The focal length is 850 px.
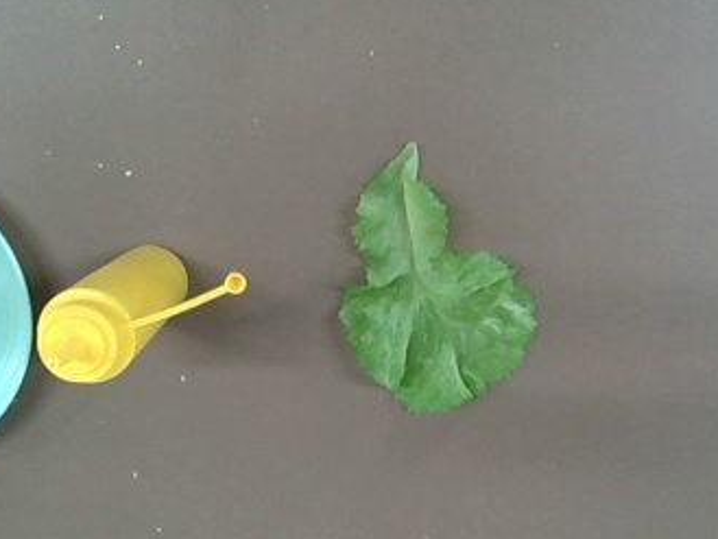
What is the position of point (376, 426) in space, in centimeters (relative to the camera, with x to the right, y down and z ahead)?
(1.2, 10.4, 56.2)

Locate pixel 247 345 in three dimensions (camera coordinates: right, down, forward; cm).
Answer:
(-7.2, 5.0, 55.0)

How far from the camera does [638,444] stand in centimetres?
56.5

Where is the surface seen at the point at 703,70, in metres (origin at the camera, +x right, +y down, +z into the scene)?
(0.214, -0.123, 0.522)

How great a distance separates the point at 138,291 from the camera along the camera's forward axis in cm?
46.1

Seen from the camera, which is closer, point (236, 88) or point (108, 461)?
point (236, 88)

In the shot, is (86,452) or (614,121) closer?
(614,121)

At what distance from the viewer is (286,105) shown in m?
0.52

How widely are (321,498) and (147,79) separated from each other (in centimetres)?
29.5

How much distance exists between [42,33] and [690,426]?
48.6 centimetres

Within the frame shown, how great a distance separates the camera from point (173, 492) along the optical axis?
22.36 inches

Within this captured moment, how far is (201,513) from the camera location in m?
0.57

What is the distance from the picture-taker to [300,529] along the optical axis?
0.57 meters

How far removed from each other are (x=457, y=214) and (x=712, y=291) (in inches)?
6.89

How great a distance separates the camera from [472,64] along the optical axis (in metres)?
0.52

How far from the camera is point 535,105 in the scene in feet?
1.72

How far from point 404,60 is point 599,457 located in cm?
29.2

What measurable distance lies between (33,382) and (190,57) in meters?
0.23

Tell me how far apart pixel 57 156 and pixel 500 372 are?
0.31 metres

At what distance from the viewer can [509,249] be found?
1.775ft
